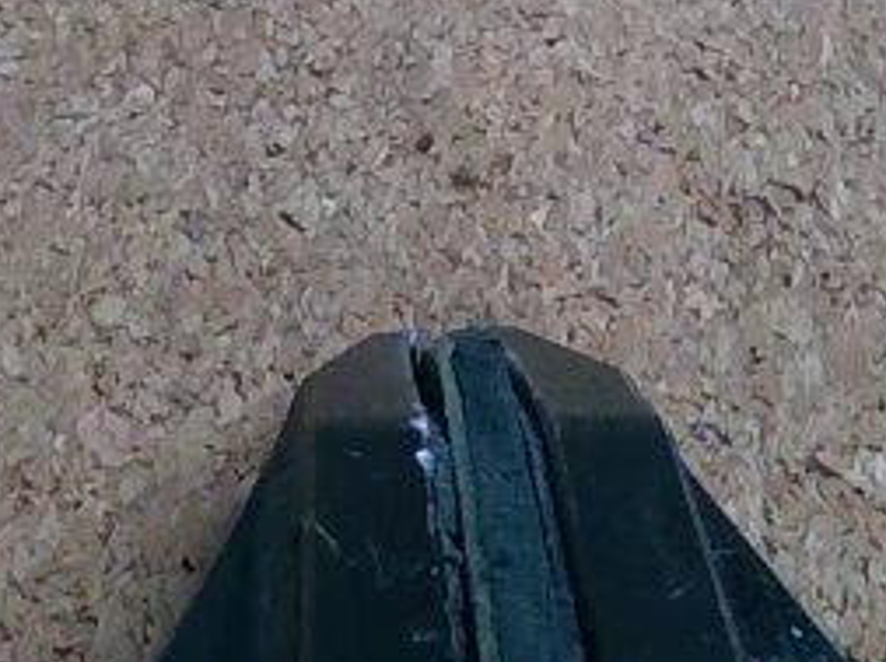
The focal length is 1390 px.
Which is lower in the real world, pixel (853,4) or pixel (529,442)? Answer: Pixel (853,4) is lower.
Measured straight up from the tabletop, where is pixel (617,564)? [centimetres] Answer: Its height is 3.2 cm.
